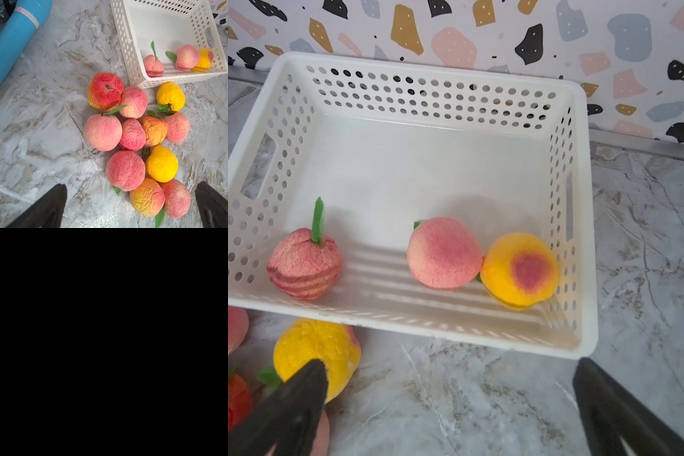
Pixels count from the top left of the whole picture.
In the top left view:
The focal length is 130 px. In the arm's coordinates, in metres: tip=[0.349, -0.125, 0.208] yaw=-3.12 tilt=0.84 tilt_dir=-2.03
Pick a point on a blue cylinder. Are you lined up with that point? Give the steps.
Blue cylinder: at (5, 50)
Spot straight below the gripper: (85, 165)
Gap right in the image ≈ -0.142 m
Gap up in the image ≈ 0.169 m
Image right, in the arm's axes = (cos(yaw), sin(yaw)) = (cos(-3.12), sin(-3.12)) = (-1.000, -0.022)
Image up, in the arm's axes = (-sin(yaw), cos(yaw)) = (0.022, -1.000)
Move = gap right × image right + gap up × image up = -0.142 × (-1.000, -0.022) + 0.169 × (0.022, -1.000) = (0.146, -0.166) m
Target = tip + move = (0.349, -0.125) + (0.146, -0.166) = (0.495, -0.291) m
Distance to move = √(0.146² + (-0.166)²) = 0.221 m
Lined up (within 0.02 m)? 0.221 ≥ 0.02, so no
